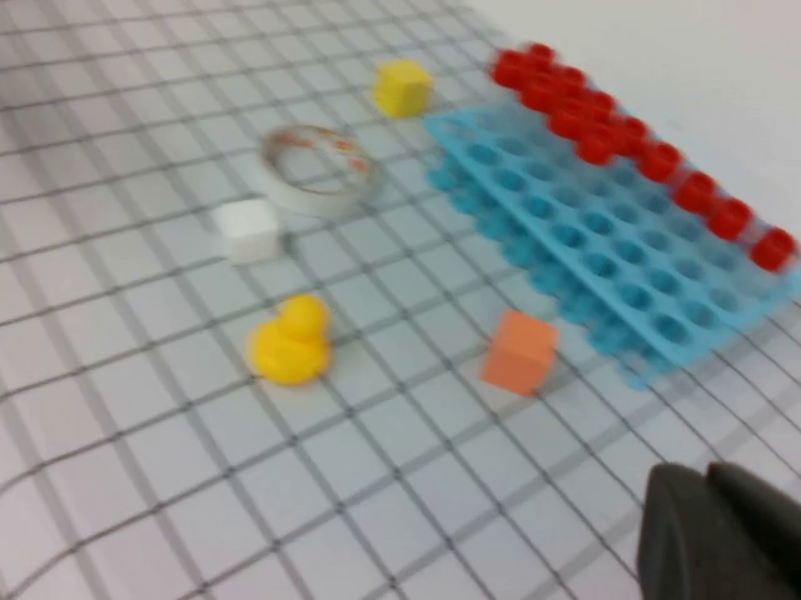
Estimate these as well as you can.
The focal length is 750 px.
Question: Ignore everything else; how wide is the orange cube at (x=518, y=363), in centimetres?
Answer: It measures about 3.9 cm.

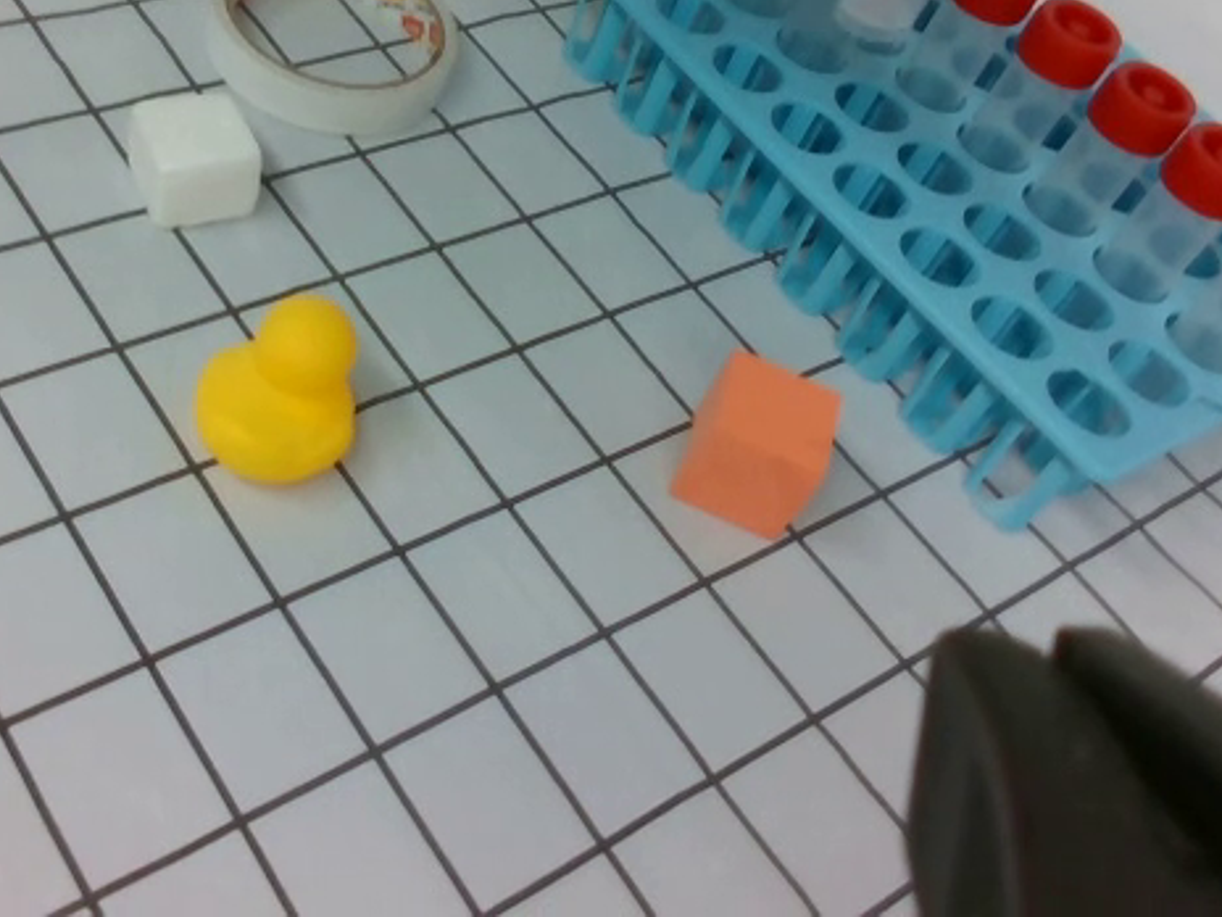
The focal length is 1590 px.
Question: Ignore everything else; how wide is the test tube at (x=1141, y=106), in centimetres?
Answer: It measures about 2.3 cm.

